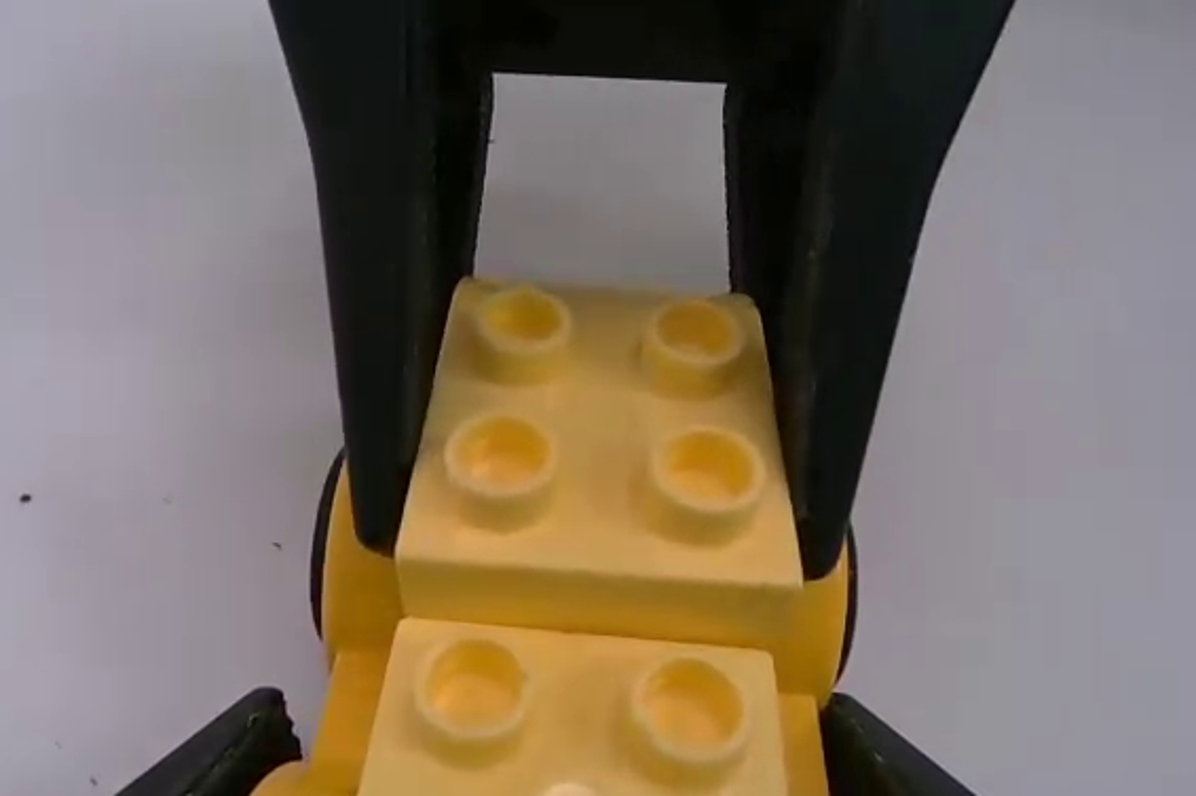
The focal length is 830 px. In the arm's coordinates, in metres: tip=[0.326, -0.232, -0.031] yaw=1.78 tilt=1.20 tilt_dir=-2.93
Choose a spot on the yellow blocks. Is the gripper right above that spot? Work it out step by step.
Yellow blocks: at (605, 520)
Going straight down, the gripper lands at: (542, 739)
Gap right in the picture: about 0.006 m
Gap up in the picture: about 0.003 m
Picture right, in the arm's axes = (cos(yaw), sin(yaw)) = (cos(1.78), sin(1.78)) = (-0.208, 0.978)
Picture up, in the arm's axes = (-sin(yaw), cos(yaw)) = (-0.978, -0.208)
Move = gap right * picture right + gap up * picture up = 0.006 * (-0.208, 0.978) + 0.003 * (-0.978, -0.208) = (-0.004, 0.005) m
Target = tip + move = (0.326, -0.232) + (-0.004, 0.005) = (0.322, -0.227) m
Length of the move = sqrt((-0.004)^2 + 0.005^2) = 0.006 m
Lined up (within 0.02 m)? 0.006 < 0.02, so yes
